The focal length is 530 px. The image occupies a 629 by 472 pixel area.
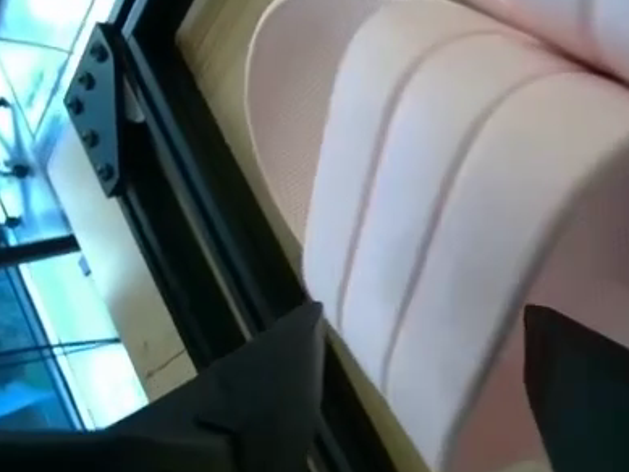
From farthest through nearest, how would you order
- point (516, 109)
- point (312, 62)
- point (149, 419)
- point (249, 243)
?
point (249, 243), point (312, 62), point (516, 109), point (149, 419)

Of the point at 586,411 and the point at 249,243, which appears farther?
the point at 249,243

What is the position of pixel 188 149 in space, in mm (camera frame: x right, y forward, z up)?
(-52, 230, 36)

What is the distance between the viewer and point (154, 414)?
65mm

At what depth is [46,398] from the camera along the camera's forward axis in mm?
2633

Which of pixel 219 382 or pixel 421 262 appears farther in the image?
pixel 421 262

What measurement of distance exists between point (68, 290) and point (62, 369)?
44.6cm

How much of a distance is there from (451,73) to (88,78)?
0.703 feet

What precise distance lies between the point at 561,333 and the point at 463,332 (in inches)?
0.72

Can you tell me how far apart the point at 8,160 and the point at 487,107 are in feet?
9.768

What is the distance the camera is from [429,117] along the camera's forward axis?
0.337ft

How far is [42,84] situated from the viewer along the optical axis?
2288 millimetres

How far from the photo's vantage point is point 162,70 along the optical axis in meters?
0.240

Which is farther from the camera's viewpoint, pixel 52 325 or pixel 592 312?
pixel 52 325

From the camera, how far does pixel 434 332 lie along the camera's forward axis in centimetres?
10.3

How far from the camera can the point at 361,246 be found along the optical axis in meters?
0.125

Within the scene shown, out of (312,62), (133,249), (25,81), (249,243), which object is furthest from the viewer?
(25,81)

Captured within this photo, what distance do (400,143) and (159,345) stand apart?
23.8 centimetres

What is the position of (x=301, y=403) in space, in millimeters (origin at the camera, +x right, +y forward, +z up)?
(-2, 86, -27)

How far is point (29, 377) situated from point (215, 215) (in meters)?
2.805

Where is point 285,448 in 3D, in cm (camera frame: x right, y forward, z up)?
(-0.4, 7.9, -3.2)

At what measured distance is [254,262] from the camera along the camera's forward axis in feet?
0.713

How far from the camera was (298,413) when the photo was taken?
0.084 metres
